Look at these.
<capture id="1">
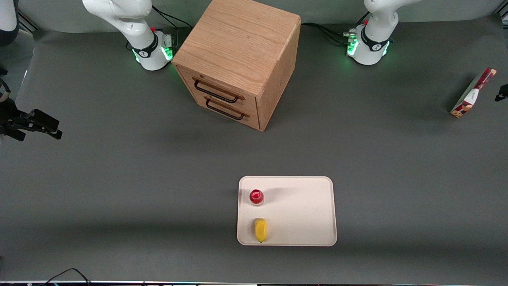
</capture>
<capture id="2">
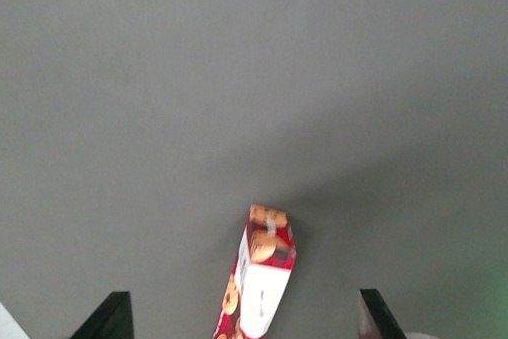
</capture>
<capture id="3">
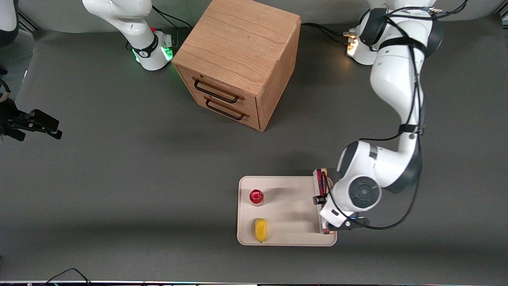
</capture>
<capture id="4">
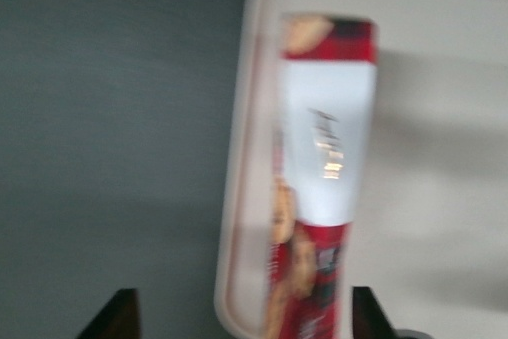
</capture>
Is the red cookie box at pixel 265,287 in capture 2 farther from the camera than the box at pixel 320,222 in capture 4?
Yes
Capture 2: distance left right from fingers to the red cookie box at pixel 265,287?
0.8 cm to the right
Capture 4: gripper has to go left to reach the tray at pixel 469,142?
No
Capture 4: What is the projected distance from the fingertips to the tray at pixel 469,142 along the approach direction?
10.7 cm
